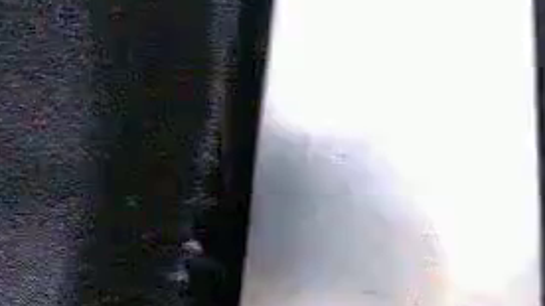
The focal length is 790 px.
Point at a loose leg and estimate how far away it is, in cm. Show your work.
Pixel: (391, 83)
Edge pixels: (245, 258), (540, 258)
Size in the image = 540 - 245 = 295 px
True size ≈ 3.5 cm
Distance from the camera = focal length · true size / size in the image = 790 · 3.5 / 295 = 9.4 cm
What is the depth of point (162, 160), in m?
0.12
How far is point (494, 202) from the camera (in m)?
0.09
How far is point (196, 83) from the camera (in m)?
0.12
